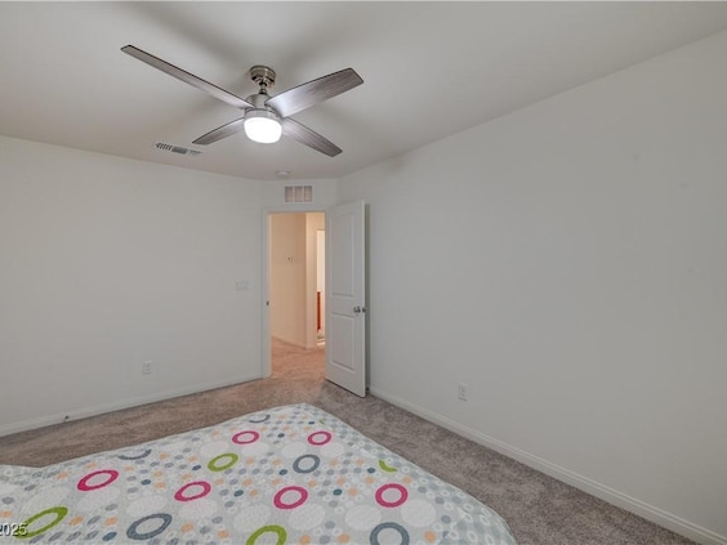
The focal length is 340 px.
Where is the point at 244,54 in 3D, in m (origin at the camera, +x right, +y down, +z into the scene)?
(-0.61, -1.11, 1.76)

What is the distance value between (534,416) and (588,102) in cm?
203

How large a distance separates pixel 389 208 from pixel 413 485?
2.66 metres

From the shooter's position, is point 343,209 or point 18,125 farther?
point 343,209

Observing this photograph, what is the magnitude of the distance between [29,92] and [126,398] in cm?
265

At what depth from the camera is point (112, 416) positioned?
317 cm

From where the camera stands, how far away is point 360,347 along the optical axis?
11.9 feet

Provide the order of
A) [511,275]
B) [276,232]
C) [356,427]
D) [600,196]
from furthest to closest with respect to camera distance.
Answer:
[276,232]
[356,427]
[511,275]
[600,196]

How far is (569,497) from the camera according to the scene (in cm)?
201

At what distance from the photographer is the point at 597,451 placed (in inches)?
79.7

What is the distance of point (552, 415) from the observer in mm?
2237

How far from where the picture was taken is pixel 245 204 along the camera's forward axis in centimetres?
409

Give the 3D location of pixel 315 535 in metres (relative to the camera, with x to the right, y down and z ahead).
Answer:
(-0.14, 0.79, 1.03)

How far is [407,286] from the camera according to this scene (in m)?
3.30

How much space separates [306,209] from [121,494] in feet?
11.1

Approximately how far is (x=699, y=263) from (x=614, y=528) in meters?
1.43

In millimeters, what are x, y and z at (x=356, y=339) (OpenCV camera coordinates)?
(-72, 718, 3689)

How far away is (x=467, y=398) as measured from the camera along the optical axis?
276cm

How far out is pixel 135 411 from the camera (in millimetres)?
3285

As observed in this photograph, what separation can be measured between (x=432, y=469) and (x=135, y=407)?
288cm

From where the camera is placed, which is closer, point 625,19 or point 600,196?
point 625,19

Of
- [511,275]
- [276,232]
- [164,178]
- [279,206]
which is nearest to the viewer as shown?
[511,275]

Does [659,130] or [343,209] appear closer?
[659,130]
